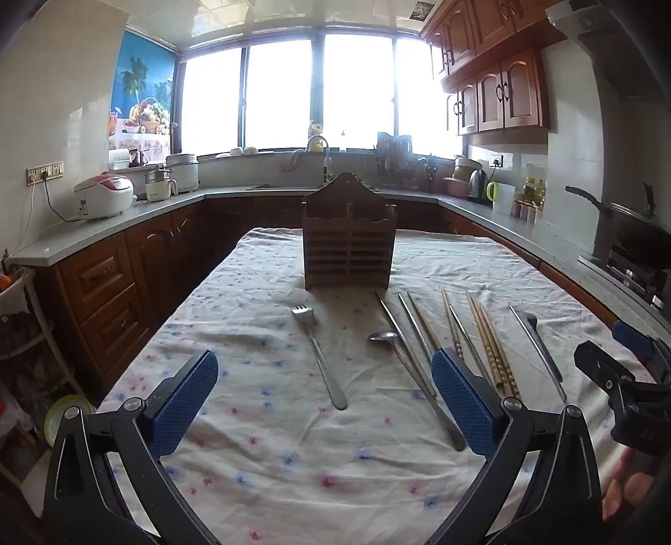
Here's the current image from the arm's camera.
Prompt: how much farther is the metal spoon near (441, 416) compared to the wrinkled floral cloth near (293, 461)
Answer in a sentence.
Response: It's 3.5 centimeters deeper.

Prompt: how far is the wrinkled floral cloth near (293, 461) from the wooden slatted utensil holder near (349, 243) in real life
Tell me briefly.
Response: Estimated: 31.0 centimeters.

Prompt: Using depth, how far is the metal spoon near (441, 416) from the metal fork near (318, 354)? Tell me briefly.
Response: Just about 14.5 centimeters.

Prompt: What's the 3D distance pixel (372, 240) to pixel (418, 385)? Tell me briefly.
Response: Estimated: 23.3 centimeters.

